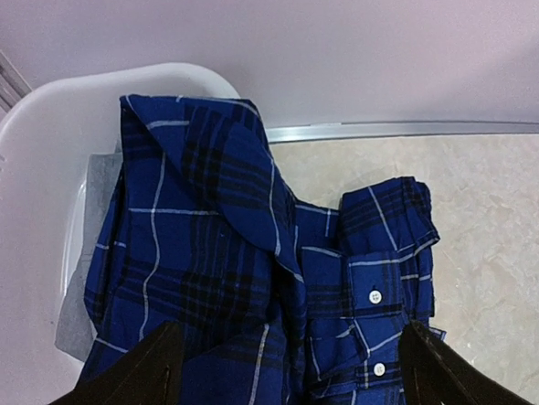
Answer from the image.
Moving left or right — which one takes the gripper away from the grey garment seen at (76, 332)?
right
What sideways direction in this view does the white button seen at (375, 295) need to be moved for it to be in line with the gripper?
left
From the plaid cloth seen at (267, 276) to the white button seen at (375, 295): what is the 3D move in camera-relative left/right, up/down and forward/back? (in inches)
right: 3.8, down: 1.8 and forward: 3.0
